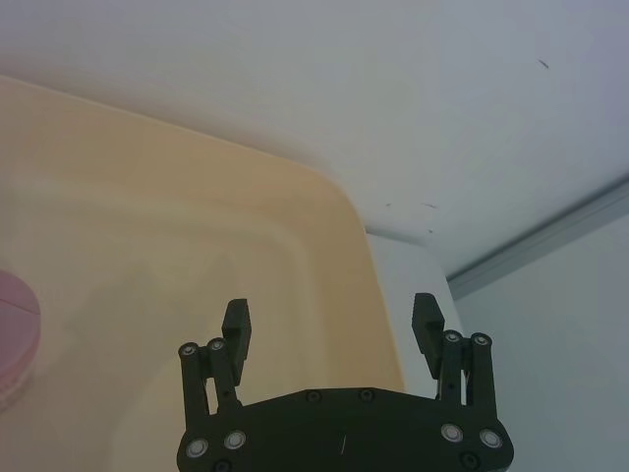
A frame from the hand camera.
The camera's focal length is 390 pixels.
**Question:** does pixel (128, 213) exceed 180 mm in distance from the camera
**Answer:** yes

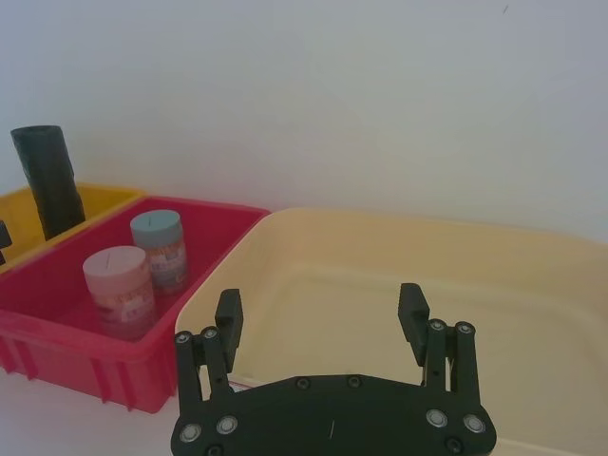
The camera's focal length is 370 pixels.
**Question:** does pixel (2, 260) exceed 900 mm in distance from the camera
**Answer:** no

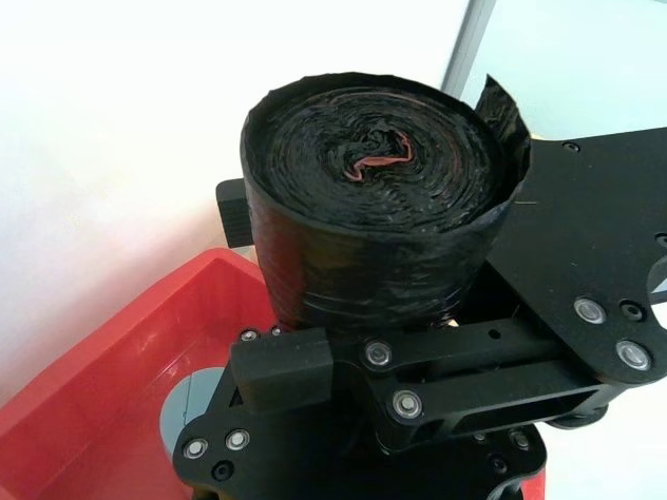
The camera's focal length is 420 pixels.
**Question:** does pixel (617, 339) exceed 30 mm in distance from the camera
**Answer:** yes

